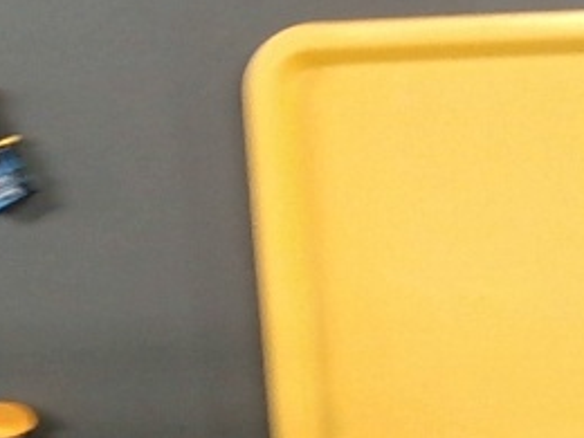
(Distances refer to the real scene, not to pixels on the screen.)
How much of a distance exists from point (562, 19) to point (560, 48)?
0.022 meters

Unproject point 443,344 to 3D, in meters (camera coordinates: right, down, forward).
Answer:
(0.099, 0.082, 0.555)

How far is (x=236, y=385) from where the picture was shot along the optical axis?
1.905 ft

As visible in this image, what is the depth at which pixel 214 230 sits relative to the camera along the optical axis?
0.566 m

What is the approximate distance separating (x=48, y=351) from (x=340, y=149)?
9.34 inches

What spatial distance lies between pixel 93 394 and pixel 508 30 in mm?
357

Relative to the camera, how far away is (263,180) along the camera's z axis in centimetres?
52.8

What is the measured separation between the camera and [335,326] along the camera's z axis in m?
0.562

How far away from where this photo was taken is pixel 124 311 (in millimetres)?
583

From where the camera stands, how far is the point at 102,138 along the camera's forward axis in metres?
0.566

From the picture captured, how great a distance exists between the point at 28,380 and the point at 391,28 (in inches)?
13.14

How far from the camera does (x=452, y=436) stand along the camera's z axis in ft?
1.853

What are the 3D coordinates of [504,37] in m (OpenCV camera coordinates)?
(0.123, -0.105, 0.499)

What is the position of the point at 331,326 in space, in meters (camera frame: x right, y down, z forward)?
(0.026, 0.070, 0.563)

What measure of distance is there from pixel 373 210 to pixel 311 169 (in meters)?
0.047

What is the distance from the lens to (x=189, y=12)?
1.791 ft

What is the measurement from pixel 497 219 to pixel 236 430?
224 mm

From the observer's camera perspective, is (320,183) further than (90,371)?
No

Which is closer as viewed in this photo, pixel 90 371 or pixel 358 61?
pixel 358 61

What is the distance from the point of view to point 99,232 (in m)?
0.576
